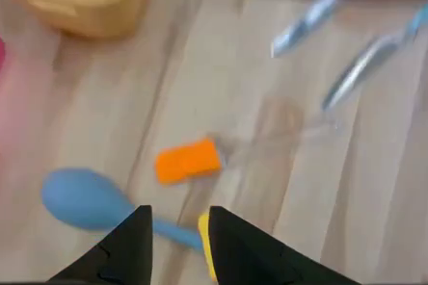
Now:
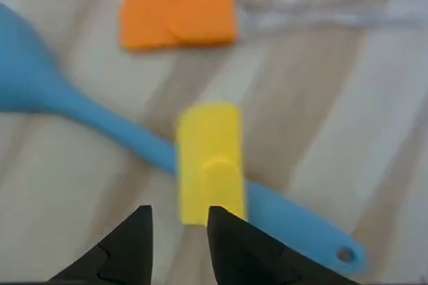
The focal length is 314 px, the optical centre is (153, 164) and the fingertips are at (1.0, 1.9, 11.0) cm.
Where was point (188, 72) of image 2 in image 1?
[199, 190]
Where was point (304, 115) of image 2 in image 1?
[270, 203]
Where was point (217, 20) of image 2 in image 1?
[208, 161]
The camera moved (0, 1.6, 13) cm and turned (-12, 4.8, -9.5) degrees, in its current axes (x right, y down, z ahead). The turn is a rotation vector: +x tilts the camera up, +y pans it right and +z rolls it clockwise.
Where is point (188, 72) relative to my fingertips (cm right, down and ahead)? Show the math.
Same point in image 1: (199, 190)
Lens distortion: small
With the camera's turn undone = (199, 190) rotated by (12, -4.8, 9.5) degrees = (173, 129)
Shift in y = 129 − 72 = 57 px
Pixels from centre = 129 − 164 = -35 px
Depth = (focal length × move down − pixels from centre × move ahead) ÷ shift = (314 × 1.6 − (-35) × 13) ÷ 57 = (502.4 − (-455)) ÷ 57 = 957.4 ÷ 57 = 16.8 cm
Right of the camera = (x − centre x) × depth ÷ focal length = (188 − 153) × 16.8 ÷ 314 = 1.9 cm
Down from the camera = (y − centre y) × depth ÷ focal length = (72 − 164) × 16.8 ÷ 314 = -4.9 cm
From the fingertips = (right, down, depth) − fingertips = (1.9, -4.9, 16.8) − (1.0, 1.9, 11.0) = (0.9, -6.8, 5.8) cm
Is that point where the fingertips would close? no
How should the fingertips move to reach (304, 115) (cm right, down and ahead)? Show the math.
Same point in image 1: (270, 203)
Lens distortion: small
With the camera's turn undone = (270, 203) rotated by (12, -4.8, 9.5) degrees = (238, 153)
Shift in x = 238 − 304 = -66 px
Pixels from centre = 238 − 153 = 85 px
Depth = (focal length × move right − pixels from centre × move ahead) ÷ shift = (314 × 0 − 85 × 13) ÷ (-66) = (0 − 1105) ÷ (-66) = -1105 ÷ (-66) = 16.7 cm
Right of the camera = (x − centre x) × depth ÷ focal length = (304 − 153) × 16.7 ÷ 314 = 8.0 cm
Down from the camera = (y − centre y) × depth ÷ focal length = (115 − 164) × 16.7 ÷ 314 = -2.6 cm
From the fingertips = (right, down, depth) − fingertips = (8.0, -2.6, 16.7) − (1.0, 1.9, 11.0) = (7.0, -4.5, 5.7) cm
Is that point where the fingertips would close? no
